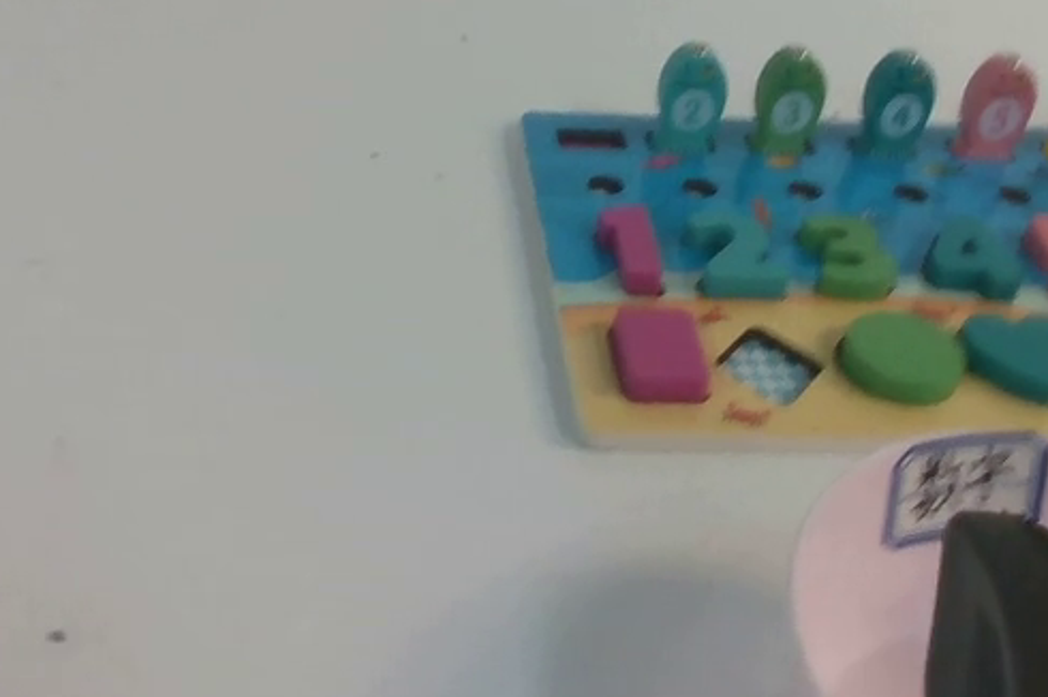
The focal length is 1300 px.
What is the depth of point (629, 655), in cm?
29.2
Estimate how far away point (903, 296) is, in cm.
41.3
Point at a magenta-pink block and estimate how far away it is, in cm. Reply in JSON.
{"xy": [655, 341], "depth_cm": 37.2}
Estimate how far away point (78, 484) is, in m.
0.320
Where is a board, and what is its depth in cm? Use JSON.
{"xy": [892, 274], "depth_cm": 40.9}
